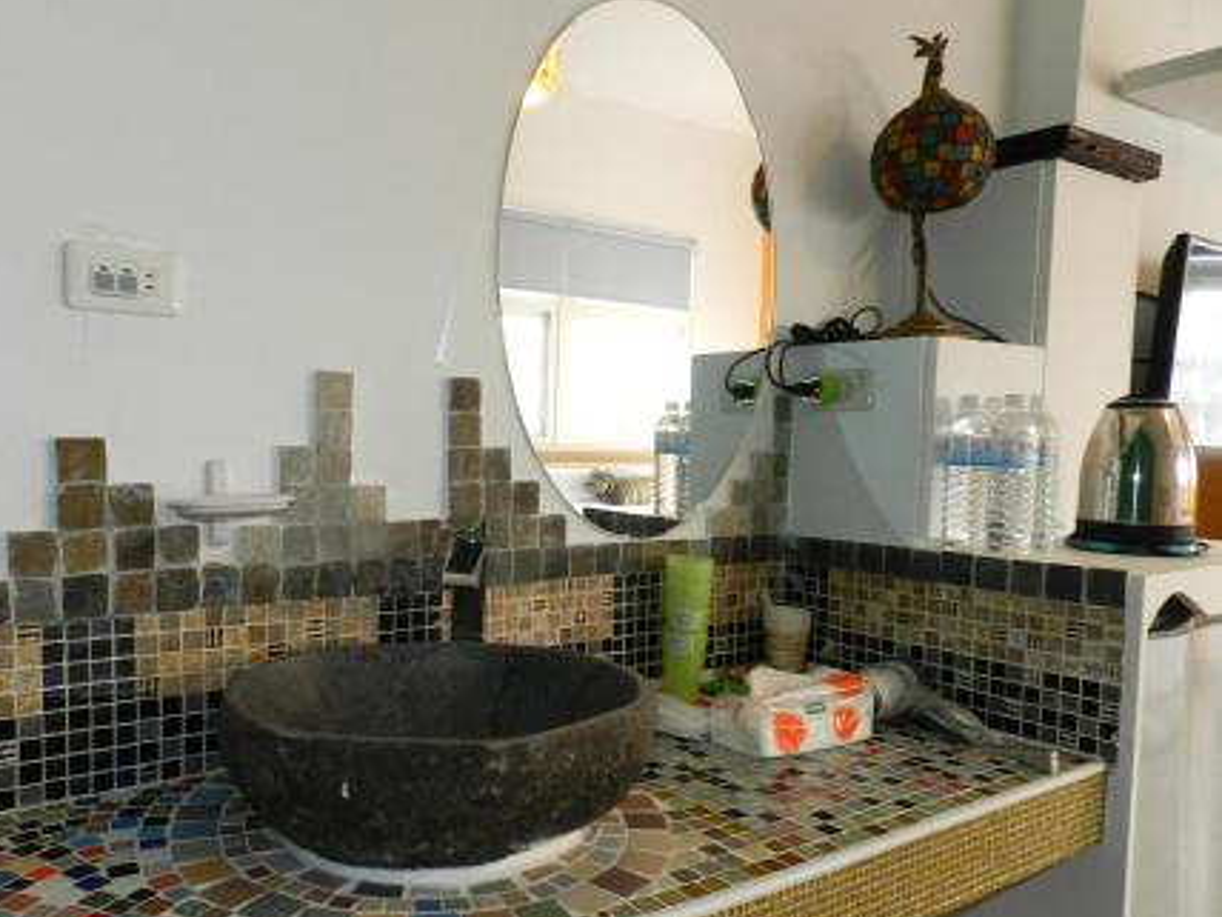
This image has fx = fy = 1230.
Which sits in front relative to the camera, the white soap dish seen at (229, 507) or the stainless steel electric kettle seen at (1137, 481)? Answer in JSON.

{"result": "white soap dish"}

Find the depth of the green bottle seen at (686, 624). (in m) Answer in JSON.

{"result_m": 1.582}

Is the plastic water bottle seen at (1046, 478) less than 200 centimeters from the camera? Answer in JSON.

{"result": true}

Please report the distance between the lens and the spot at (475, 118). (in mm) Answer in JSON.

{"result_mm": 1472}

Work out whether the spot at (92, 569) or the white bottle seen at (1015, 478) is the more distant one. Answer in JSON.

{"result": "white bottle seen at (1015, 478)"}

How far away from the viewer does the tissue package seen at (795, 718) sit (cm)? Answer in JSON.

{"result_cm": 143.2}

